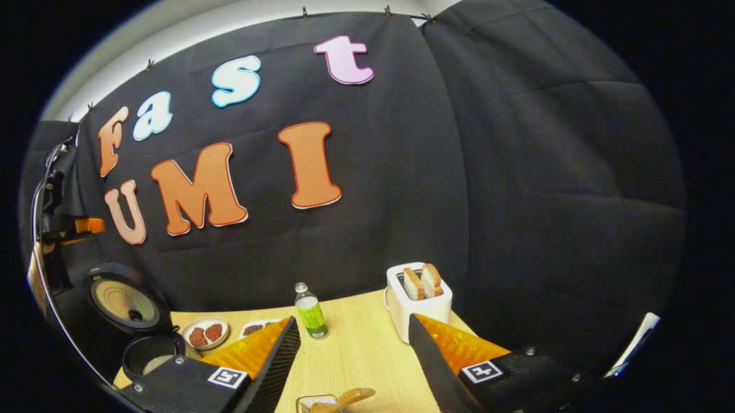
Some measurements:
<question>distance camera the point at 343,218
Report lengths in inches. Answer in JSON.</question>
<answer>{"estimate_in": 29.5}</answer>
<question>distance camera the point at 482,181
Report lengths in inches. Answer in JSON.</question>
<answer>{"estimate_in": 29.7}</answer>
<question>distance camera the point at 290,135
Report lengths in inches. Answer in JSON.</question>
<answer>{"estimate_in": 26.2}</answer>
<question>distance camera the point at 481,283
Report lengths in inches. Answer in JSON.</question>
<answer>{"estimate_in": 31.3}</answer>
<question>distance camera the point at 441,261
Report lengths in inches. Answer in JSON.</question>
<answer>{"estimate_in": 33.8}</answer>
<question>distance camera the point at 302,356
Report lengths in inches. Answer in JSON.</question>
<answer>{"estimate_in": 17.6}</answer>
